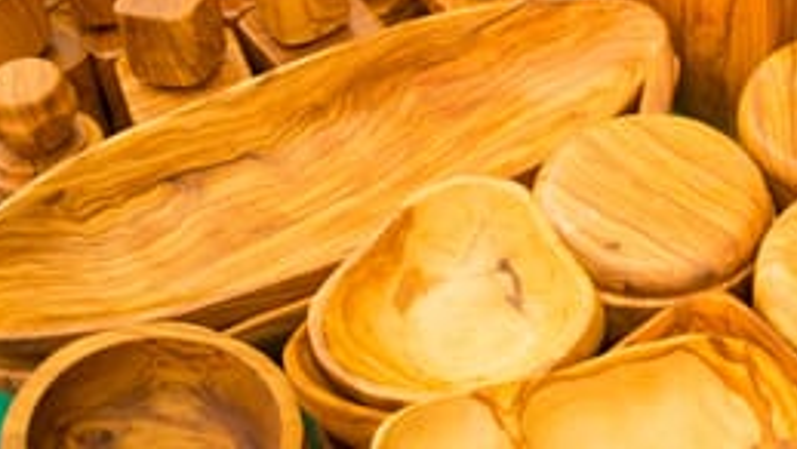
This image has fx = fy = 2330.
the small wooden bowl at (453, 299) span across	0.102 metres.
